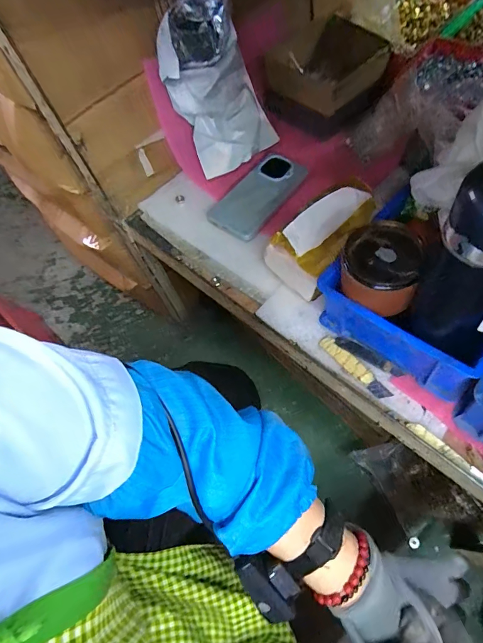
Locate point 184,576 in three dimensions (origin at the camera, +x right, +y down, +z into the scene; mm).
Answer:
(-65, 308, 423)

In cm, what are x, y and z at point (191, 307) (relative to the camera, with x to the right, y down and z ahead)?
(-10.0, -2.2, 85.5)

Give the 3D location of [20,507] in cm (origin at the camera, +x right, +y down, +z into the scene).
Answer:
(-11.4, 10.0, 20.3)

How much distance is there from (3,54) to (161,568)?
1.851 feet

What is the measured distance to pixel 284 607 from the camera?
0.283 meters

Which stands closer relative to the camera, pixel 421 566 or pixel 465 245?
pixel 465 245

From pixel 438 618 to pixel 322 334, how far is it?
1.039ft

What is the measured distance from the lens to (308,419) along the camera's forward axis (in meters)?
0.764

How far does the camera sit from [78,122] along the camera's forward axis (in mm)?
533

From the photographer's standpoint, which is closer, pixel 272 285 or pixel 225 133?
pixel 272 285

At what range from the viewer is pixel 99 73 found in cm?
53.1

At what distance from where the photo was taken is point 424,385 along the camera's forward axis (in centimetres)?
40.8

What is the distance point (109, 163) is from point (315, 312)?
362 millimetres

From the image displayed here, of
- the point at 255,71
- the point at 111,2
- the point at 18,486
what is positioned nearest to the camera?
the point at 18,486

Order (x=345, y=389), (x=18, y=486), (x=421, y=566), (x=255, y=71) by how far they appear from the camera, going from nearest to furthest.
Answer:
(x=18, y=486) < (x=421, y=566) < (x=345, y=389) < (x=255, y=71)

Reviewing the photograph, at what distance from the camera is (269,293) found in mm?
511

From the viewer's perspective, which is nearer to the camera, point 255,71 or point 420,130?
point 420,130

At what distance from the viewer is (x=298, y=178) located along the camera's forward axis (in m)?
0.594

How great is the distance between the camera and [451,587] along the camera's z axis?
0.322 m

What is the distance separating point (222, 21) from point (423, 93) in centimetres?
29.3

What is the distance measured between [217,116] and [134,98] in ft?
0.368

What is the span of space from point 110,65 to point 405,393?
21.71 inches

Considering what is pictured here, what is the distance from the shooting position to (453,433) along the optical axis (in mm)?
386
